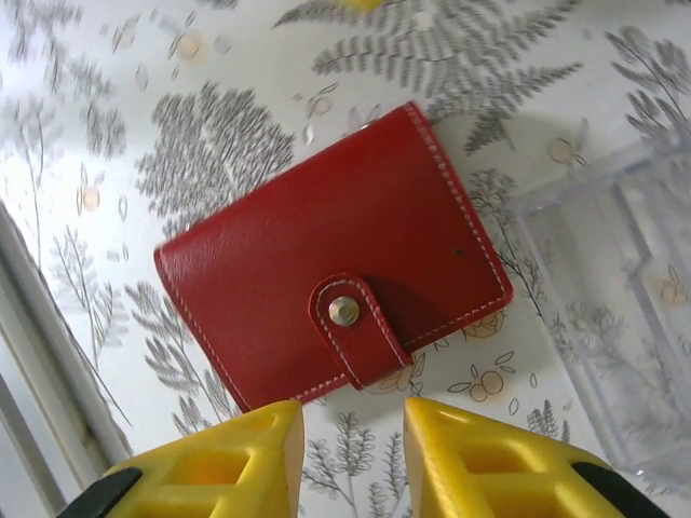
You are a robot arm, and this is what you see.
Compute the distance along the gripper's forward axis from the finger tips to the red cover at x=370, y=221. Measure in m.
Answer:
0.06 m
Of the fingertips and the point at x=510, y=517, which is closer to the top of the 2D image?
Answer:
the fingertips
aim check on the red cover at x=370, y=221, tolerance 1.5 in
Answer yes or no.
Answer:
yes
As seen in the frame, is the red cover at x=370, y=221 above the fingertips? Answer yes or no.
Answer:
yes
